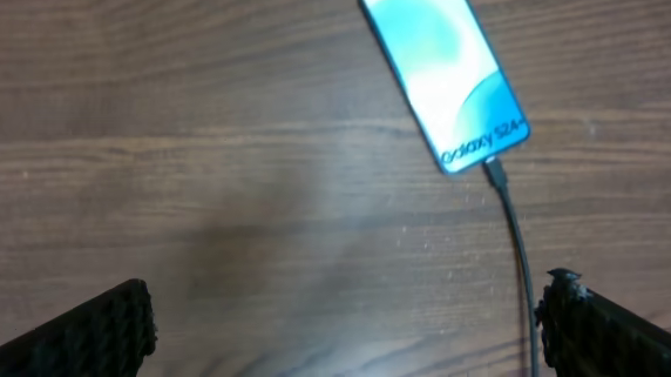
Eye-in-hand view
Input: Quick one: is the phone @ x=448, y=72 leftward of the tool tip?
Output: No.
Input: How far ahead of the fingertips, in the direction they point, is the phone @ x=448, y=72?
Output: To be level with the phone @ x=448, y=72, the gripper must still advance 0.217 m.
